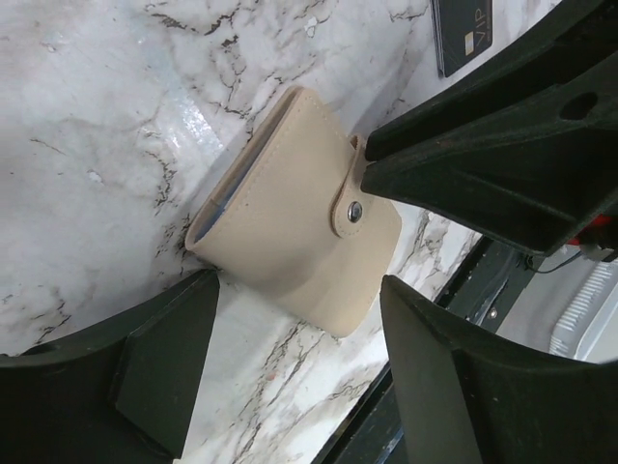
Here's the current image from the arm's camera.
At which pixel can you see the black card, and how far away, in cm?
(462,34), 21.1cm
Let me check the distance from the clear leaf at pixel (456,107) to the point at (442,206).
The camera can't see the clear leaf from here.
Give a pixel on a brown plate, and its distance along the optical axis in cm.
I can't spot any brown plate.
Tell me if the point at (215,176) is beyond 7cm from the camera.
yep
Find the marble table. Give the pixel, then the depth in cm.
(97,145), 11.3cm
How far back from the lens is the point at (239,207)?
Approximately 13.4cm.
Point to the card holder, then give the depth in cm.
(280,227), 14.8cm
